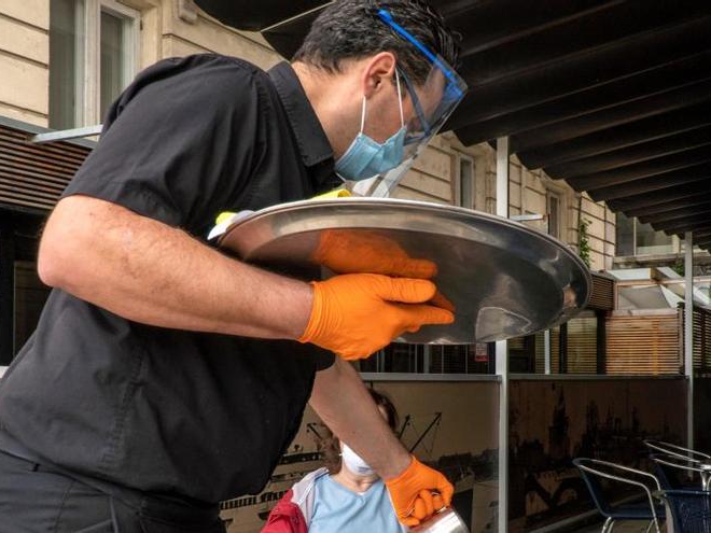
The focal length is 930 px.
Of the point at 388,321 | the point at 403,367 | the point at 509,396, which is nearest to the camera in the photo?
the point at 388,321

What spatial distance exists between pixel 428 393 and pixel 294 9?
2.73 metres

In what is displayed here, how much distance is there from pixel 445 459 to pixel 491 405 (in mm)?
927

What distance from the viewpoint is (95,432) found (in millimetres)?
1287

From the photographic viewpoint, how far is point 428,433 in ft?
20.1

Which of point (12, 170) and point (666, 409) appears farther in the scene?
point (666, 409)

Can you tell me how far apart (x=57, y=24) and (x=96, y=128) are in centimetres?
582

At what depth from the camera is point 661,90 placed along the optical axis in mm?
6360

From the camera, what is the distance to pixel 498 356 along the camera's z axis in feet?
24.0

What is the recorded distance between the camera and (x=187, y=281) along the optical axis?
47.5 inches

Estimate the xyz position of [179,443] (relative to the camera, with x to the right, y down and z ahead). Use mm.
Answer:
(-250, 251, 1328)

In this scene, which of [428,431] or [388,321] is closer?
[388,321]

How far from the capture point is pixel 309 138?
150 centimetres

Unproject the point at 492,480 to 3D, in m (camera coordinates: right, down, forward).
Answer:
(1.07, 1.66, 7.14)

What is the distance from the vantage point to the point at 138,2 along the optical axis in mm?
11630

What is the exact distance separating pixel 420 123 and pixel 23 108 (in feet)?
29.6

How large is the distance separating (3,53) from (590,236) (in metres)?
17.0

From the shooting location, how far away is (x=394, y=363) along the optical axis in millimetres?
9585

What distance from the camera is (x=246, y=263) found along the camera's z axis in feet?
4.41

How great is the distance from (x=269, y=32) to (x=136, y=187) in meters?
3.80

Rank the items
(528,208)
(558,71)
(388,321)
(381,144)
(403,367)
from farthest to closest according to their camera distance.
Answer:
(528,208), (403,367), (558,71), (381,144), (388,321)

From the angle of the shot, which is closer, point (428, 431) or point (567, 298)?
point (567, 298)

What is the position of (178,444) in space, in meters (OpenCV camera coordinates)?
(-0.25, 0.25, 1.33)
